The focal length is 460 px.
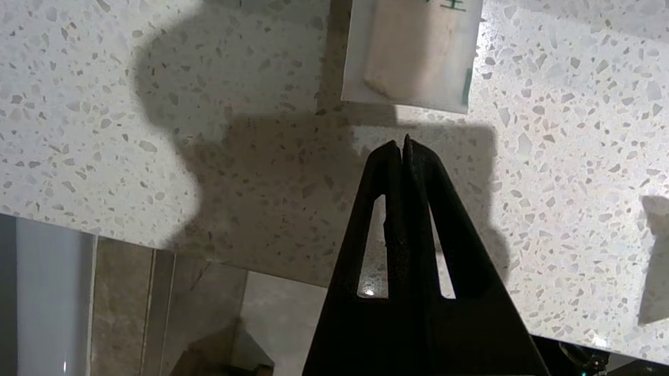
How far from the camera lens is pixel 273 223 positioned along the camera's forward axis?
0.633 ft

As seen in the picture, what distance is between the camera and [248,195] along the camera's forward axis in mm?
190

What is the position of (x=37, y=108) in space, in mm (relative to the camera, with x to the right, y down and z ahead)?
(-117, -31, 186)

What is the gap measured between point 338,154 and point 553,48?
8.9 centimetres

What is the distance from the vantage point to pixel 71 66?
0.18 m

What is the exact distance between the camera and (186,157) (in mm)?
186

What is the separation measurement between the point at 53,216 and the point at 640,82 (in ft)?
0.80

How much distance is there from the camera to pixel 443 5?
0.11 meters

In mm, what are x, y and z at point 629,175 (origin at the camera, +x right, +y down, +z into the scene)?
(117, -5, 173)

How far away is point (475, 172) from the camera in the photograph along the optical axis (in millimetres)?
178

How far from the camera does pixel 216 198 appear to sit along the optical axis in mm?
191

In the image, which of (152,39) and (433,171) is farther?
(152,39)

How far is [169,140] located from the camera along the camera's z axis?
0.18 m

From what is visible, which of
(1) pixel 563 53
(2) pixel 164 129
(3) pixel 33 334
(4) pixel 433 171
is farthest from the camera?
(3) pixel 33 334

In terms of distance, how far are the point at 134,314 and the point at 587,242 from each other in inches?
19.42

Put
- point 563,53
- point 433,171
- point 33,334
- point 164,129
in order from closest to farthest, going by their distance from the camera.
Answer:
point 433,171 < point 563,53 < point 164,129 < point 33,334

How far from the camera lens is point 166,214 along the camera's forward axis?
196 millimetres

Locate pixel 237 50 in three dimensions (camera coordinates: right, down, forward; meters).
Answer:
(-0.036, -0.051, 0.170)

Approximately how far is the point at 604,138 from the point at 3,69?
0.23 metres

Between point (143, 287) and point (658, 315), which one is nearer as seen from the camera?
point (658, 315)

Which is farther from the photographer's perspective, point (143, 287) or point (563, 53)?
point (143, 287)

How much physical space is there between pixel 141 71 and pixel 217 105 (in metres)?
0.03
